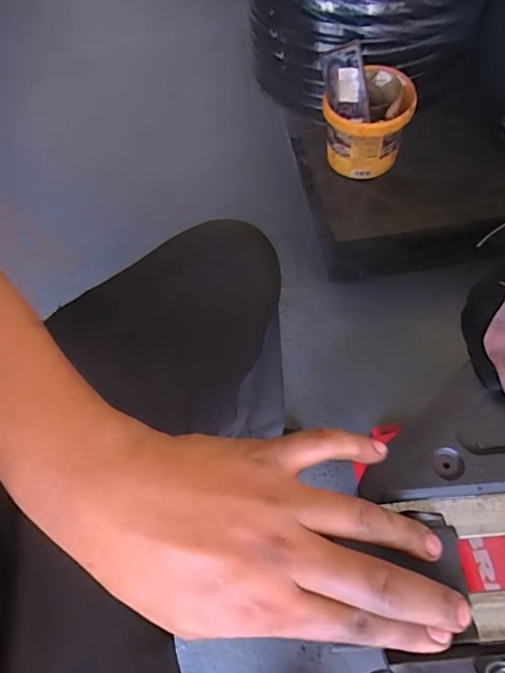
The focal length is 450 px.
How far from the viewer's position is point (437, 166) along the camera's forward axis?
1009mm

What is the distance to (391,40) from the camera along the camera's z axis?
93.0cm

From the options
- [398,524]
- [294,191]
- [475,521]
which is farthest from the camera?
[294,191]

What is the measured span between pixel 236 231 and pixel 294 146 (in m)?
0.862

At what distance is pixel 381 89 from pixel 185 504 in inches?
38.90

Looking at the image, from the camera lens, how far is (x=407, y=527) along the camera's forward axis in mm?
217

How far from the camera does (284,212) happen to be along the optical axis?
3.822ft

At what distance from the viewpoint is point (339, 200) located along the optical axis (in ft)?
3.215

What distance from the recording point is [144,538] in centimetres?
18.6

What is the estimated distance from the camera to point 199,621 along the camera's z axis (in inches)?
7.42

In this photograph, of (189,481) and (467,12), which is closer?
(189,481)

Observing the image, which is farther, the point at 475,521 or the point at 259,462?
the point at 475,521

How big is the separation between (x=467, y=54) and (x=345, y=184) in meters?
0.473

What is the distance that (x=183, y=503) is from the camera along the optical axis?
0.633ft

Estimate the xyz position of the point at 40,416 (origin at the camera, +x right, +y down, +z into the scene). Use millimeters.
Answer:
(-93, 35, 199)

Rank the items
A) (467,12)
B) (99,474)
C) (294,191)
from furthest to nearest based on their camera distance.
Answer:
(294,191), (467,12), (99,474)

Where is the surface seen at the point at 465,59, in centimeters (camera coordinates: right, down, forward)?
(51.6, -67.1, 109.0)

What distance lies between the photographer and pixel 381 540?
0.209 meters

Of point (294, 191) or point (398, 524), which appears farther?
point (294, 191)

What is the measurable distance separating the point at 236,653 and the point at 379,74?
3.689 ft

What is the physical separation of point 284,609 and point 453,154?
1.075 metres

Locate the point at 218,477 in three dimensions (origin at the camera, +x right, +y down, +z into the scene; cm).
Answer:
(-1.5, 6.4, 20.5)
